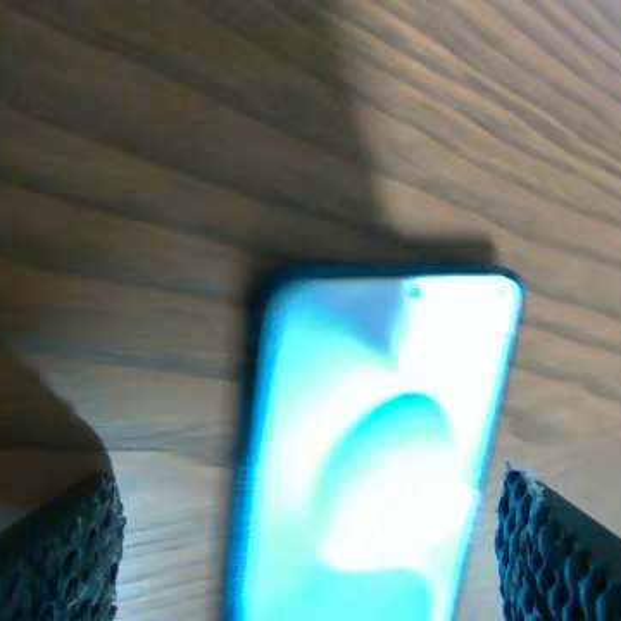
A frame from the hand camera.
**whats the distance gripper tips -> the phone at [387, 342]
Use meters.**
0.037 metres

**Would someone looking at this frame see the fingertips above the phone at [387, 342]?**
no

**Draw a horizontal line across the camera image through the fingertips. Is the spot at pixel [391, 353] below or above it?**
above

